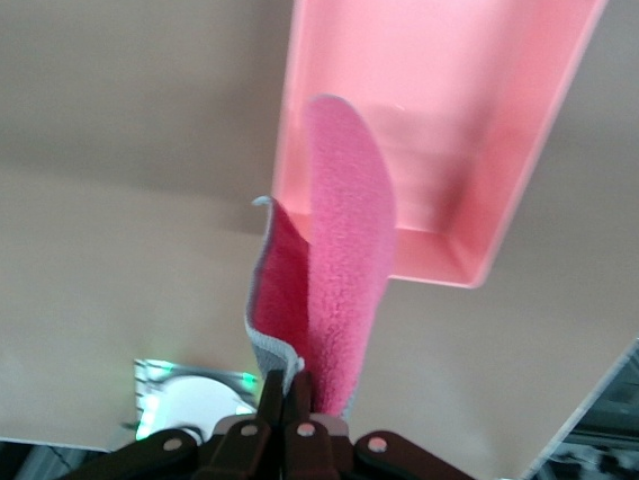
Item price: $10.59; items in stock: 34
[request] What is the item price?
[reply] The item price is $10.59.
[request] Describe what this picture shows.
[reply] A black gripper holds a fuzzy pink cloth with a grayish edge near a pink plastic bin on a plain light-colored surface.
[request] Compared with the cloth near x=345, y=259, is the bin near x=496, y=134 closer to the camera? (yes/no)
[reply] No
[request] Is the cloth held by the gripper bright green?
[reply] No, it's pink.
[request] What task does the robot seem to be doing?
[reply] It seems to be moving a cloth into or out of a bin.
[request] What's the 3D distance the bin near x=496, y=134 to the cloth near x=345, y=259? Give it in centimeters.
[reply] ~38 centimetres
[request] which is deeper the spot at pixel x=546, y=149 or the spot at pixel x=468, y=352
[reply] The spot at pixel x=468, y=352
